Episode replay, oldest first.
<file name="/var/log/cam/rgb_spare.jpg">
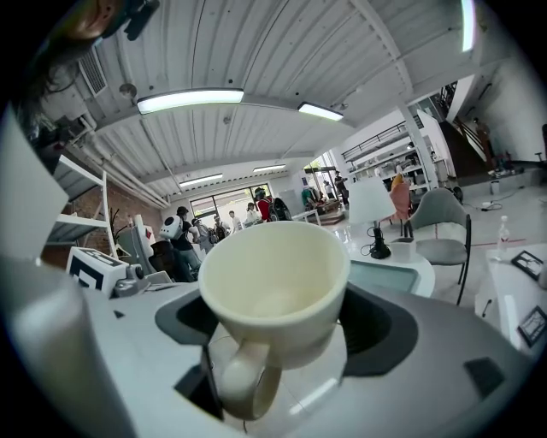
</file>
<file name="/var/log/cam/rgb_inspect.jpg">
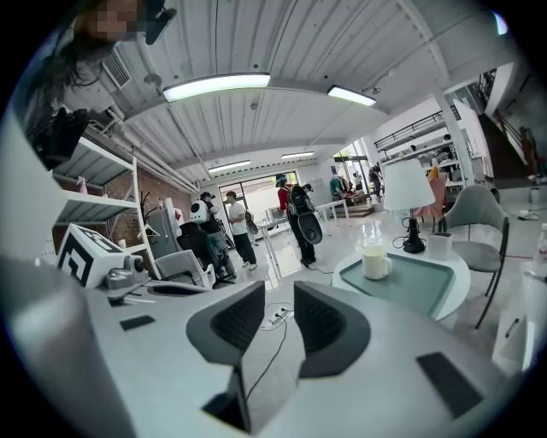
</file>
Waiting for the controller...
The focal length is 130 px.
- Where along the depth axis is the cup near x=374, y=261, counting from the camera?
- Close to 0.33 m.
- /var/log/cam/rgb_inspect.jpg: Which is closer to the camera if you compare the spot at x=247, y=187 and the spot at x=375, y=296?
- The spot at x=375, y=296 is the nearer one.
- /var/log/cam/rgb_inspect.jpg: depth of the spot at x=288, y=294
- Around 1.38 m.
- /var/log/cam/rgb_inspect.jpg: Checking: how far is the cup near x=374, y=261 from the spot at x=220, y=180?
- Approximately 4.68 m.
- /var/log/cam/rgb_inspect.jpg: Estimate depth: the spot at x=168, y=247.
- About 1.64 m from the camera.
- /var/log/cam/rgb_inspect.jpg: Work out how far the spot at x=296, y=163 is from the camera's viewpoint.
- Its depth is about 4.46 m.
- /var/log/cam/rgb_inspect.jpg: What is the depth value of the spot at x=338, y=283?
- Estimated at 0.40 m.
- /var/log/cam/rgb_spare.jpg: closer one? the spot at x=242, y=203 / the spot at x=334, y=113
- The spot at x=334, y=113 is closer.
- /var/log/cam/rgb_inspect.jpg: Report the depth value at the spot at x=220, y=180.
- Estimated at 4.17 m.
